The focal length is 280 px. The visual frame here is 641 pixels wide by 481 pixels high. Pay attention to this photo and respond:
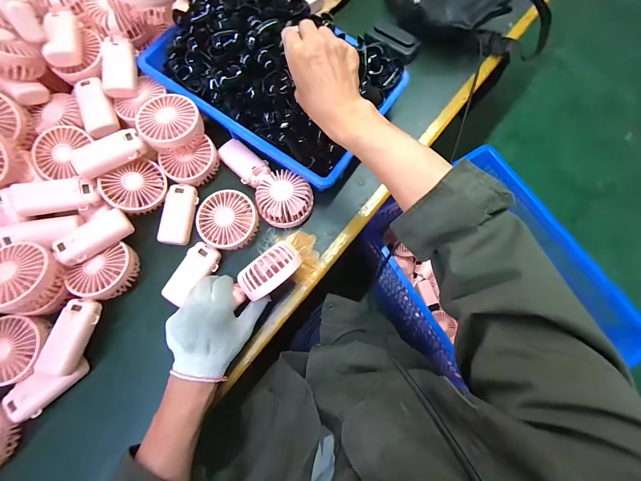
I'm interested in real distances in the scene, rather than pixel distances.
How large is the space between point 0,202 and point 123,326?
0.757ft

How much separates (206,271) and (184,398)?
0.16m

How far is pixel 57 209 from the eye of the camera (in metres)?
0.48

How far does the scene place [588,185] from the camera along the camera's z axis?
1220mm

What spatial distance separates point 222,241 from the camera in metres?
0.41

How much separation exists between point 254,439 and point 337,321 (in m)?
0.22

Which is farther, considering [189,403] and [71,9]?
[71,9]

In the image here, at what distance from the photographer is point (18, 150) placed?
40.2 cm

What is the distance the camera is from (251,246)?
0.45m

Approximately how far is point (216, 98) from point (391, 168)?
0.30 meters

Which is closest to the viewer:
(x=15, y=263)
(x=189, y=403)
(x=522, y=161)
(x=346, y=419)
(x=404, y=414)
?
(x=404, y=414)

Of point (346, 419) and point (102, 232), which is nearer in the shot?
point (346, 419)

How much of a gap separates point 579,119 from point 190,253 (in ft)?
5.95

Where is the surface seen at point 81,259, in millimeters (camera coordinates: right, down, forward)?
(-323, 25, 381)

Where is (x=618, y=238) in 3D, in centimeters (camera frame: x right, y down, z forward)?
(121.7, -0.7, 115.1)

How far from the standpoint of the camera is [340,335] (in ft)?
1.65

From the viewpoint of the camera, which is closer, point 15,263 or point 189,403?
point 189,403

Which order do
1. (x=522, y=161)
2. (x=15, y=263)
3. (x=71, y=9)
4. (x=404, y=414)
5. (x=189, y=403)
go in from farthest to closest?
(x=522, y=161), (x=71, y=9), (x=15, y=263), (x=189, y=403), (x=404, y=414)

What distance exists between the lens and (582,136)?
1.29 metres

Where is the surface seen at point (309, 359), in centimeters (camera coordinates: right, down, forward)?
(-1.7, 18.6, 44.2)

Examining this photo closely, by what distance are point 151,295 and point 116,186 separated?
176 mm

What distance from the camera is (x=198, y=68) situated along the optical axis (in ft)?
1.45

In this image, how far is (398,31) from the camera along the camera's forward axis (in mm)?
527
